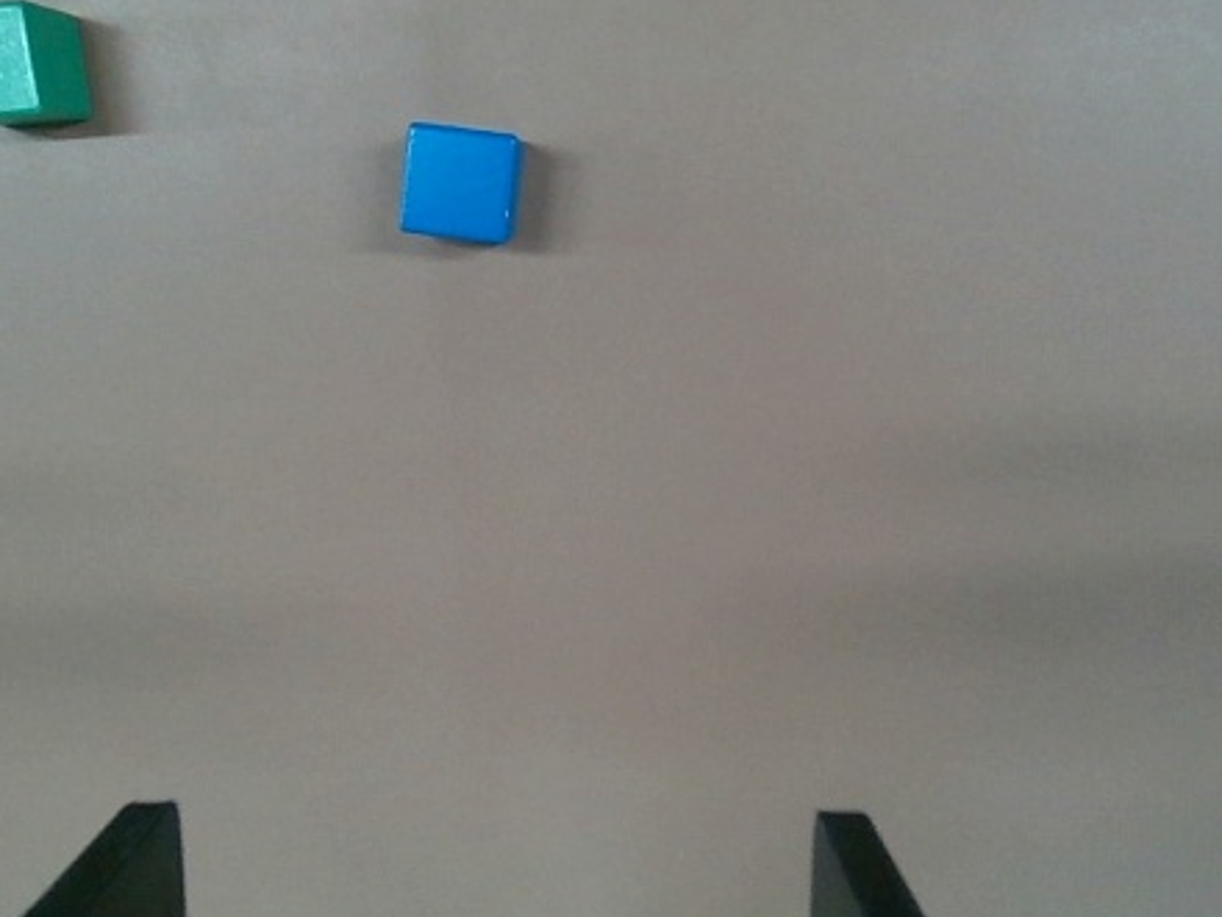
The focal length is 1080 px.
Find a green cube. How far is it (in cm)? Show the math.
Location: (6, 59)
Opposite edges: (6, 1), (6, 123)
Apparent size = 123 - 1 = 122 px
Actual size ≈ 5.4 cm
Depth = focal length * actual size / apparent size = 1080 * 5.4 / 122 = 47.8 cm
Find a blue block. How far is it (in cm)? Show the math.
Location: (465, 176)
Opposite edges: (406, 177), (516, 191)
Apparent size = sqrt((516 - 406)^2 + (191 - 177)^2) = 111 px
Actual size ≈ 5.1 cm
Depth = focal length * actual size / apparent size = 1080 * 5.1 / 111 = 49.6 cm
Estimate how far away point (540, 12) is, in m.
0.521
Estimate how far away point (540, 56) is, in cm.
52.6
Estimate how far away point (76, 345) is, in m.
0.570
